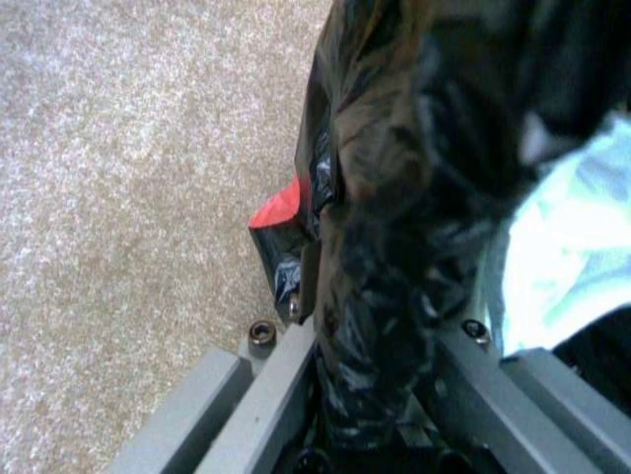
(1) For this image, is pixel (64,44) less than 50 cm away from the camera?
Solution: Yes.
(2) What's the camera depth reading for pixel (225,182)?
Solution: 28.2 cm.
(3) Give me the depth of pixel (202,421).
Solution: 7.6 cm.
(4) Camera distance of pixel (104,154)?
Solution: 26.6 cm.
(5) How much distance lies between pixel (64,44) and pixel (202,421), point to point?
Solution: 33.1 cm.
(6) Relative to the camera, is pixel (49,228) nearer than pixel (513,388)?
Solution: No.
